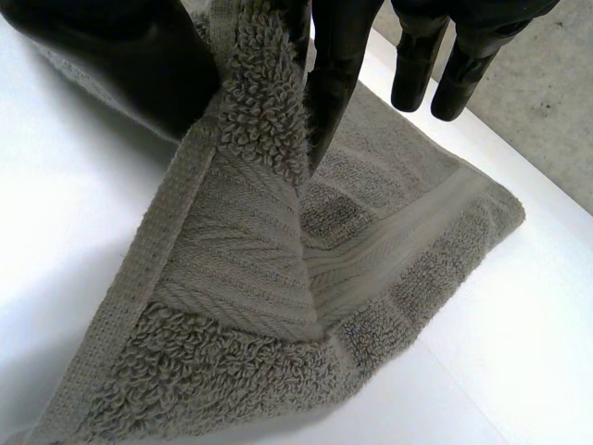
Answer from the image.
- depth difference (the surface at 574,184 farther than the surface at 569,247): 166 mm
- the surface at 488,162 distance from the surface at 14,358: 521 mm
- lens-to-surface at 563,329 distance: 278 mm
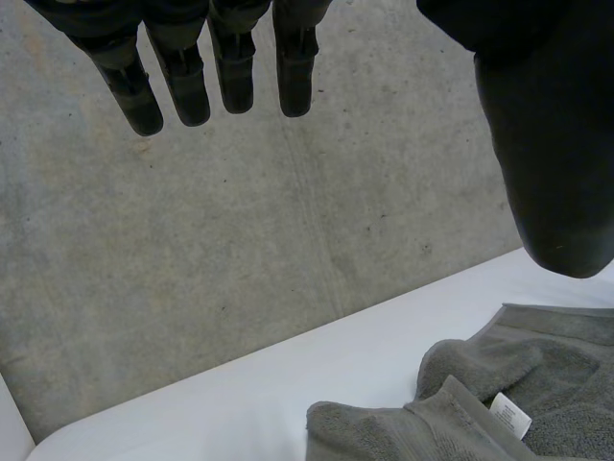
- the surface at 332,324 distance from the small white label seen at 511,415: 404 mm
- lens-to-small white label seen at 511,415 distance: 351 mm
